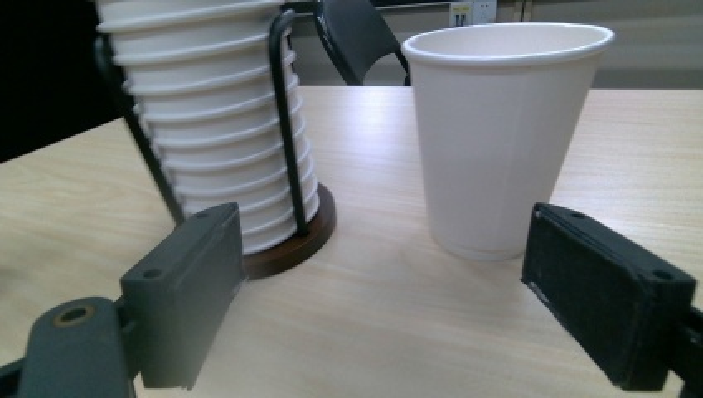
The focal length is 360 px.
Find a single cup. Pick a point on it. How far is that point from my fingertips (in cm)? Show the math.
Where the fingertips would meet: pixel (379, 219), depth ≈ 11.2 cm
Single cup: pixel (504, 131), depth ≈ 14.8 cm
Forward = object depth − fingertip depth = 14.8 − 11.2 = 3.6 cm
Right of the fingertips ≈ 5.5 cm
Down from the fingertips ≈ -3.4 cm
Total distance = √(forward² + right² + down²) = √(3.6² + 5.5² + (-3.4)²) = 7.4 cm
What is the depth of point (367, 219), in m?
0.241
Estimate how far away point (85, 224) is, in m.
0.275
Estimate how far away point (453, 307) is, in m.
0.170
